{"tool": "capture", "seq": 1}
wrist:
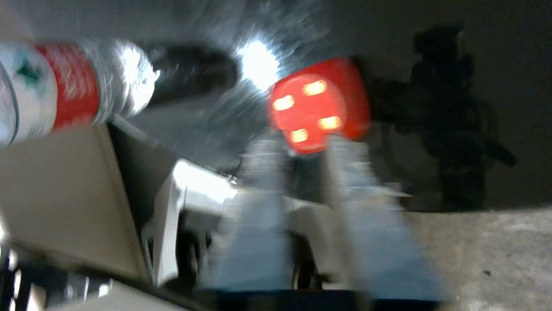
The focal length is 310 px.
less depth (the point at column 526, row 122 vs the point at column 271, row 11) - the point at column 526, row 122
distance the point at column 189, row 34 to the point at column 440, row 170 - 23.6 cm
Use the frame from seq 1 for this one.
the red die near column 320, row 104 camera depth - 19.6 cm
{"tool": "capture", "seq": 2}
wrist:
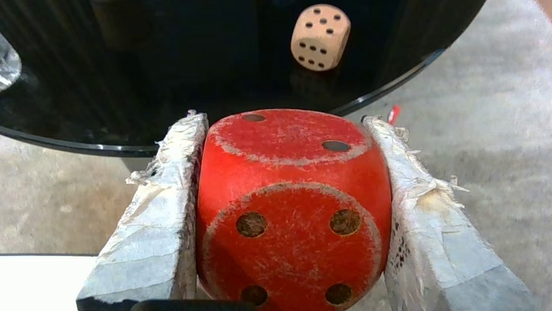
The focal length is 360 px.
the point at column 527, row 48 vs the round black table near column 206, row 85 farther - the point at column 527, row 48
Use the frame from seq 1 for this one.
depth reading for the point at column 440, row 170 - 21.6 cm
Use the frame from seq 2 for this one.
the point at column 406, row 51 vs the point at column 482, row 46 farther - the point at column 482, row 46
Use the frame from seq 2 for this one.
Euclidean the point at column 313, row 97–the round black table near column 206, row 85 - 11.5 cm
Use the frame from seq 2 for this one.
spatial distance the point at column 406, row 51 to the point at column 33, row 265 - 55.8 cm
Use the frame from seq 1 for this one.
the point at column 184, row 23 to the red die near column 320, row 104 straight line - 16.4 cm
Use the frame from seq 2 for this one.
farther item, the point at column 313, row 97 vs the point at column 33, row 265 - the point at column 33, row 265
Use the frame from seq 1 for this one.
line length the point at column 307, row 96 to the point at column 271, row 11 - 8.9 cm
